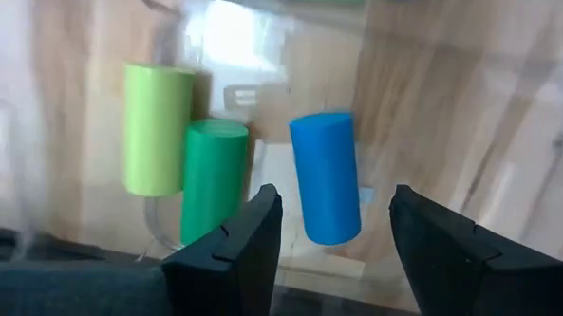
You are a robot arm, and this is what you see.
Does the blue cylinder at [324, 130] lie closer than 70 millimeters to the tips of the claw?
Yes.
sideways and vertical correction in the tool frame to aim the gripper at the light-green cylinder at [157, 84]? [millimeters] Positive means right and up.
(-74, 36)
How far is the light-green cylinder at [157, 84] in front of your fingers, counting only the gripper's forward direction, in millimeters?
36
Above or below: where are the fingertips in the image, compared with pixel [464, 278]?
Above.
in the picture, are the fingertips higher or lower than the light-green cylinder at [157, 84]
Lower.
